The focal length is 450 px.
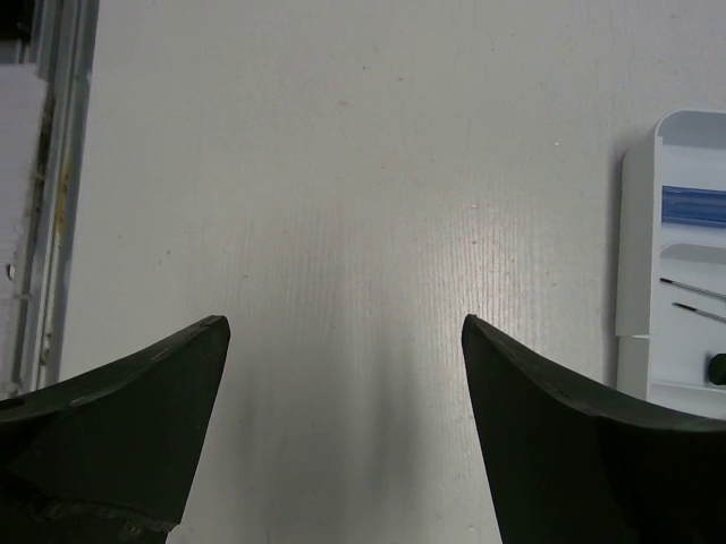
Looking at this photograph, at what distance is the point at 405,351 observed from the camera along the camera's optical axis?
0.959 ft

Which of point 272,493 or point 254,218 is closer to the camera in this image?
point 272,493

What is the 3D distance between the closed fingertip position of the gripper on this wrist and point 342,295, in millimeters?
153

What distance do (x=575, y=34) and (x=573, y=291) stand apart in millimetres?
186

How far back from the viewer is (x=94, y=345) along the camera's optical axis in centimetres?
31.4

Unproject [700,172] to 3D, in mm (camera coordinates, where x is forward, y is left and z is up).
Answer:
(288, -221, 70)

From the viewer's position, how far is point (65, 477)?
0.068 metres

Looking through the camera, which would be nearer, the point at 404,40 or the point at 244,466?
the point at 244,466

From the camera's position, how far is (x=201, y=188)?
1.065ft

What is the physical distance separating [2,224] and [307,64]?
26.0 centimetres

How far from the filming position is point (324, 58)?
0.332 metres

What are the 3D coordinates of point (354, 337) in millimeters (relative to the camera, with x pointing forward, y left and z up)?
(297, 6, -39)

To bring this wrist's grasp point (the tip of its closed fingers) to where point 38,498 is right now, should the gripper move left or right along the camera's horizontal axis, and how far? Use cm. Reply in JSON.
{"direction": "left", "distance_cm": 4.1}

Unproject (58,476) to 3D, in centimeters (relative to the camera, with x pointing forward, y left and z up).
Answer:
(6.7, 4.7, -3.0)

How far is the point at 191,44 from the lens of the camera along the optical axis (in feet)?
1.131

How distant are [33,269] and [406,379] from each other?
28.8 centimetres

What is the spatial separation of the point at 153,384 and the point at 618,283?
0.280m

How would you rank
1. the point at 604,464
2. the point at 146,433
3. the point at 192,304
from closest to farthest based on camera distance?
the point at 604,464, the point at 146,433, the point at 192,304

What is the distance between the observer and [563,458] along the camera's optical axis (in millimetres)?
77

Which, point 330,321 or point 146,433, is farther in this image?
point 330,321

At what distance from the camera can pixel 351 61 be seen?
32.9 centimetres

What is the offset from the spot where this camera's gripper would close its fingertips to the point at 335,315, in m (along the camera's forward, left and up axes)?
(0.151, 0.013, -0.008)

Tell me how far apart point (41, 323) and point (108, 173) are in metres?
0.121

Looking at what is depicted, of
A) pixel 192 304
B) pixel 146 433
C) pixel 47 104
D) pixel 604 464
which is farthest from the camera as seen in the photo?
pixel 47 104

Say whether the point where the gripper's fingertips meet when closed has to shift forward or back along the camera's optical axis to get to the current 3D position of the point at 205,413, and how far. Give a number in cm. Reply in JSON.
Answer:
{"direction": "back", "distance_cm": 2.0}

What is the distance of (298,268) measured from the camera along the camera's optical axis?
308 mm

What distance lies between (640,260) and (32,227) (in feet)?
1.381
